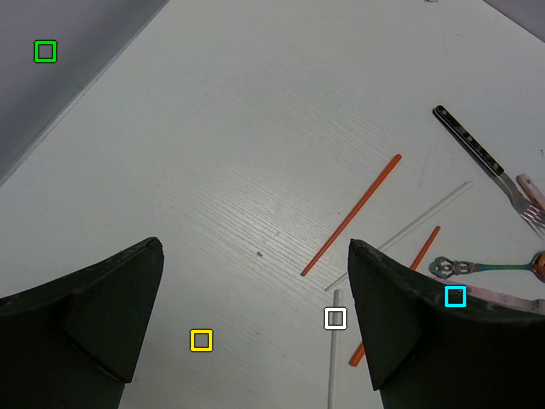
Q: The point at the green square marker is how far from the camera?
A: I'd estimate 33.4 cm.
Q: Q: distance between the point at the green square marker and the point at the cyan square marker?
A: They're about 41.1 cm apart.
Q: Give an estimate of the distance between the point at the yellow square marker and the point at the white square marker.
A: Roughly 14.0 cm in a straight line.
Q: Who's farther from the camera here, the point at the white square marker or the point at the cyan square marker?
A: I think the point at the white square marker.
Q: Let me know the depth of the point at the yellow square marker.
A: The depth is 32.7 cm.
